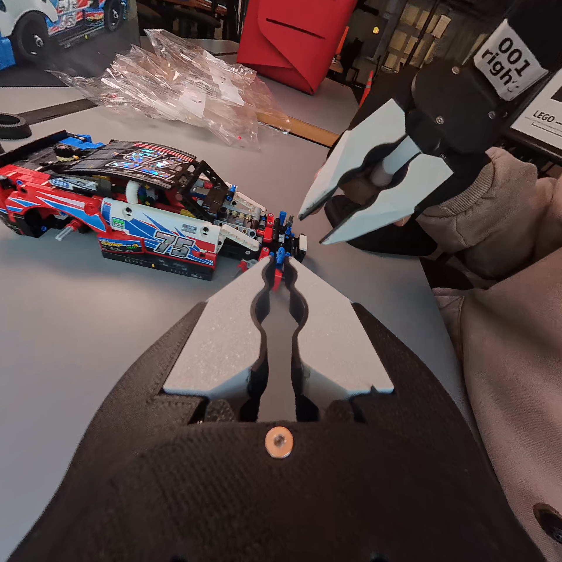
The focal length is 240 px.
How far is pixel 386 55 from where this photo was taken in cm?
488.8

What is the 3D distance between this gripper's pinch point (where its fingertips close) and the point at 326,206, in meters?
0.26

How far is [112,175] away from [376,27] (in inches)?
276.02

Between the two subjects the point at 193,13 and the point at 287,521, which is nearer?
the point at 287,521

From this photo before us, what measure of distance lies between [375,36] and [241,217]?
6.92 meters

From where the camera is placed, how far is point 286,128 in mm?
575

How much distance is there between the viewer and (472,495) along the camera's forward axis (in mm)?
46

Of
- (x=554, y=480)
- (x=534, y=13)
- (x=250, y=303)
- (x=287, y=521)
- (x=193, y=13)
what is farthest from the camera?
(x=193, y=13)

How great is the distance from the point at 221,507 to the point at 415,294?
1.040ft

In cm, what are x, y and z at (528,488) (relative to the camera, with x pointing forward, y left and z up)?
(15.9, -16.6, -14.0)

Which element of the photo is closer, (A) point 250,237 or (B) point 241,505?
(B) point 241,505

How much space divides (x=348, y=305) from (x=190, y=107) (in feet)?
1.57

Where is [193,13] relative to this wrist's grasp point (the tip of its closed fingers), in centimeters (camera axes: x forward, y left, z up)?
(88.6, 38.6, 116.5)

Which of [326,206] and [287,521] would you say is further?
[326,206]

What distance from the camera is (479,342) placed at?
8.73 inches

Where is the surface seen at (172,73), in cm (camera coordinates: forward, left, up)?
(40.2, 18.4, 35.4)

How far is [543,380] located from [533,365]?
1.2cm

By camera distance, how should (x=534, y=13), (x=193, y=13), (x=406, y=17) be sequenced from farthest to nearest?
1. (x=406, y=17)
2. (x=193, y=13)
3. (x=534, y=13)

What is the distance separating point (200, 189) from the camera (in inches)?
9.70

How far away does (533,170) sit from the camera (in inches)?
9.37

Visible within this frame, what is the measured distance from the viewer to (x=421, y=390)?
0.06m

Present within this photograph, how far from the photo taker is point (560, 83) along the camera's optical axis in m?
0.51

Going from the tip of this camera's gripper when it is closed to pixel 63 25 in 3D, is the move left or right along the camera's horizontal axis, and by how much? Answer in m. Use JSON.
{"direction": "left", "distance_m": 0.354}

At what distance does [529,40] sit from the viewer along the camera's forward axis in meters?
0.13

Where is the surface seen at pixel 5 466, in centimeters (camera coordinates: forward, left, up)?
(11.8, 13.7, -9.3)

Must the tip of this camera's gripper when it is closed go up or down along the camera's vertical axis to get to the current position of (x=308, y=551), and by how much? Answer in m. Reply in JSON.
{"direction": "down", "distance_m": 0.057}

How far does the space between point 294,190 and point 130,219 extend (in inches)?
10.62
